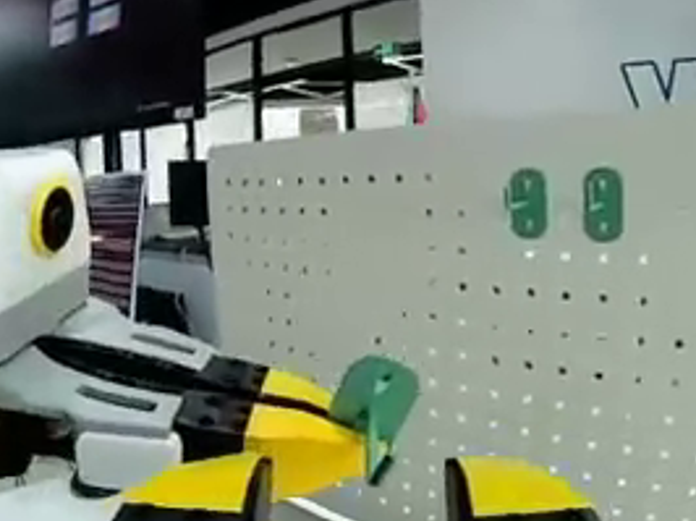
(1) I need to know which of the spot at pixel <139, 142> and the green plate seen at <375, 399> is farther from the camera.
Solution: spot at pixel <139, 142>
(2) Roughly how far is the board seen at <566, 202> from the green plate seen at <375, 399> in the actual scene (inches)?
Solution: 8.5
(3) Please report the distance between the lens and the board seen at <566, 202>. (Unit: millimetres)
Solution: 327
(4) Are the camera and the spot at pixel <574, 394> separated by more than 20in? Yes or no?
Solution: No.
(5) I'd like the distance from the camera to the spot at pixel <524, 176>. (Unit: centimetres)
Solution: 34.3
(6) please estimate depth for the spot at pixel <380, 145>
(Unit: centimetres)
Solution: 41.4
